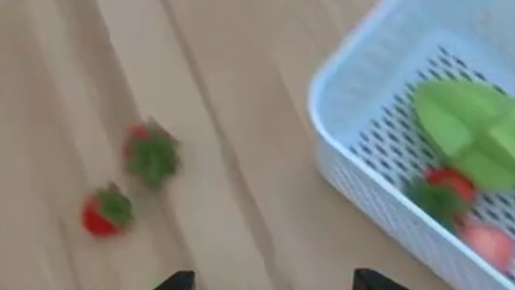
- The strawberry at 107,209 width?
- The strawberry at 107,209: about 3 centimetres.
